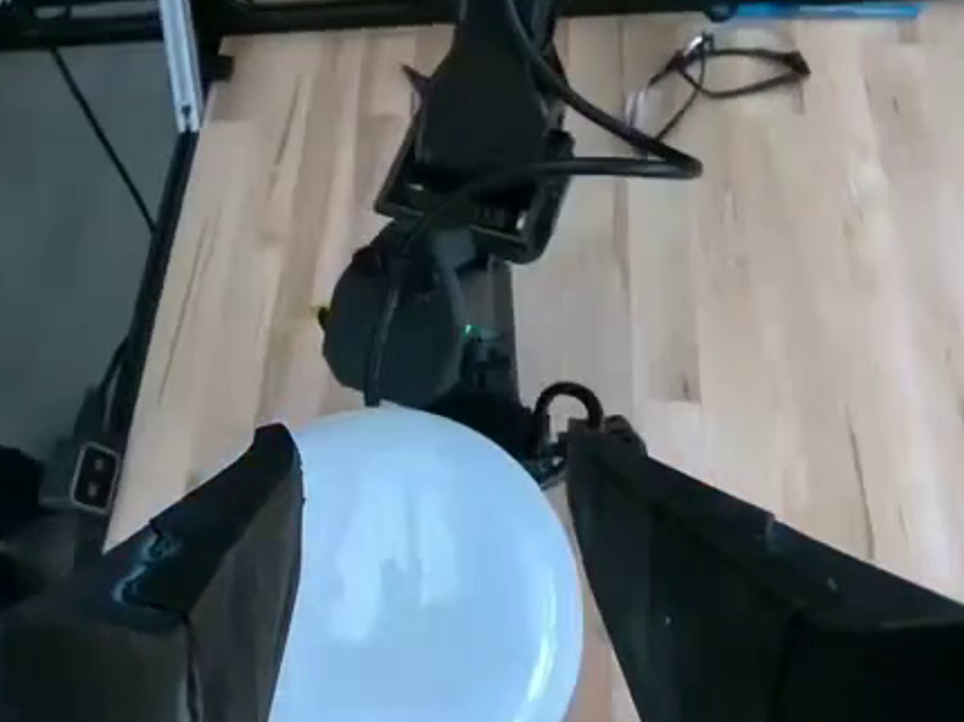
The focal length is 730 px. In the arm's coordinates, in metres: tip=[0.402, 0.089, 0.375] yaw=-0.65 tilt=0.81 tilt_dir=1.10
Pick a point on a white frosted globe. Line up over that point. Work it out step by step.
White frosted globe: at (415, 602)
Going straight down, the gripper lands at: (508, 619)
Offset right in the image ≈ -0.016 m
Offset up in the image ≈ -0.014 m (measured in the arm's xy plane; from this camera angle, the point appears above the landing spot)
Image right, in the arm's axes = (cos(yaw), sin(yaw)) = (cos(-0.65), sin(-0.65)) = (0.796, -0.605)
Image up, in the arm's axes = (-sin(yaw), cos(yaw)) = (0.605, 0.796)
Move = offset right * image right + offset up * image up = -0.016 * (0.796, -0.605) + (-0.014) * (0.605, 0.796) = (-0.021, -0.001) m
Target = tip + move = (0.402, 0.089) + (-0.021, -0.001) = (0.381, 0.088) m
Distance to move = sqrt((-0.021)^2 + (-0.001)^2) = 0.021 m
Lined up before moving (within 0.02 m)? 0.021 >= 0.02, so no
